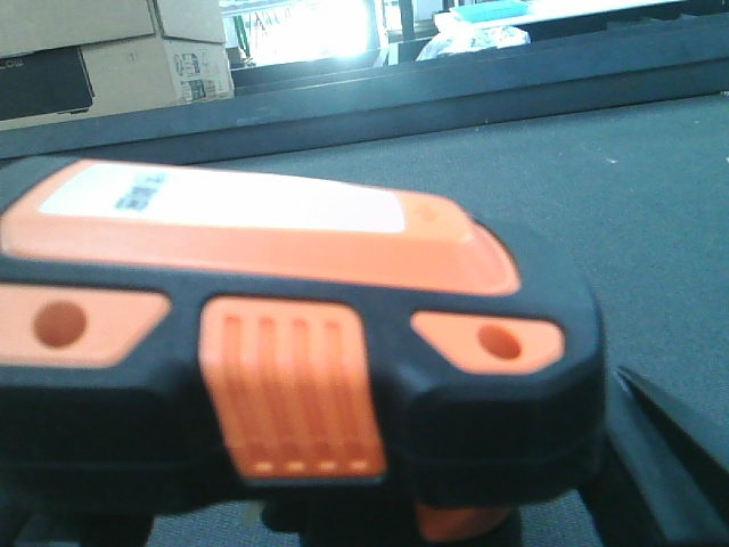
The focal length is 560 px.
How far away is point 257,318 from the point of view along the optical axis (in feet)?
0.210

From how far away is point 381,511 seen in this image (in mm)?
94

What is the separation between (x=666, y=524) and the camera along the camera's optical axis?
7.1 centimetres

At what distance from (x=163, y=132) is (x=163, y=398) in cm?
75.1

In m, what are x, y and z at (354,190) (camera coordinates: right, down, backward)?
(-0.002, -0.010, -0.093)

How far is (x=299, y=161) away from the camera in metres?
0.709

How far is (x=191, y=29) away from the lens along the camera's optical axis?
2.716 feet

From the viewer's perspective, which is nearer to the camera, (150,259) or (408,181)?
(150,259)

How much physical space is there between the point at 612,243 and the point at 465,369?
0.390m

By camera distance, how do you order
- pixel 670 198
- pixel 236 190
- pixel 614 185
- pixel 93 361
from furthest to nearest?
1. pixel 614 185
2. pixel 670 198
3. pixel 236 190
4. pixel 93 361

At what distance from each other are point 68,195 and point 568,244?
393mm

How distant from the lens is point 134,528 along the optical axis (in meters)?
0.087

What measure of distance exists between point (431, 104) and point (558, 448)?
0.680m

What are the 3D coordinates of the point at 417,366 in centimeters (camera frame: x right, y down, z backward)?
(0.6, 1.2, -6.2)

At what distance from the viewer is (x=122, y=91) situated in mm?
754

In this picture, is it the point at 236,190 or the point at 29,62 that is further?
the point at 29,62

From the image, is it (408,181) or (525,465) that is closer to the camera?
(525,465)

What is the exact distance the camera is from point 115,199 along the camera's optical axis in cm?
7.9

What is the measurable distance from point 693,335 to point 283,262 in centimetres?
31.1

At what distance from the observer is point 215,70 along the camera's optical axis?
919 millimetres

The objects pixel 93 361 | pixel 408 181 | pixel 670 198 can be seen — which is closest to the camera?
pixel 93 361

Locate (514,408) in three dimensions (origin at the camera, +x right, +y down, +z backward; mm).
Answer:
(16, 17, -62)

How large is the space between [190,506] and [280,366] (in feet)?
0.075
